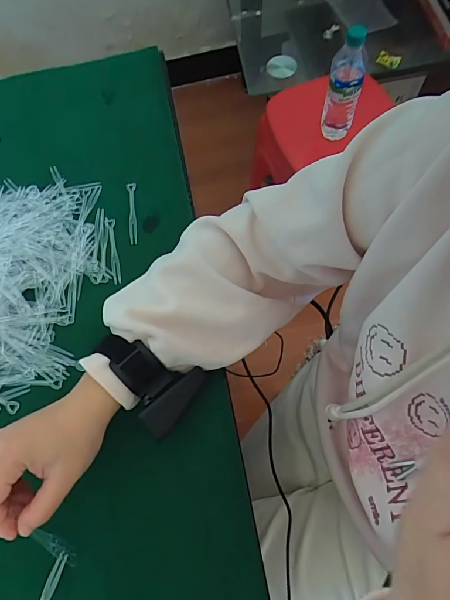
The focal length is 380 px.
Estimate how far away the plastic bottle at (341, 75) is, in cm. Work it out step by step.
Opposite edges: (357, 24), (334, 141)
Real span ≈ 24.2 cm
Span in pixels = √((357 − 334)² + (141 − 24)²) = 119 px
Distance from the camera = focal length × real span ÷ span in pixels = 380 × 24.2 ÷ 119 = 77.3 cm
